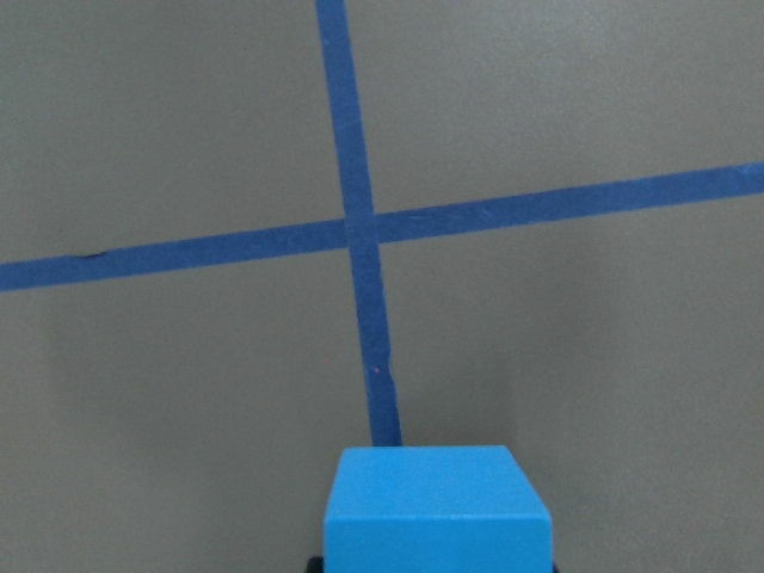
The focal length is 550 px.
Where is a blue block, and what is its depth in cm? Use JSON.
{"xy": [412, 510], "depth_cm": 11.6}
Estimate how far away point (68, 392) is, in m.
0.19
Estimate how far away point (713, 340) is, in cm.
17.4
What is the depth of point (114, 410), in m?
0.19
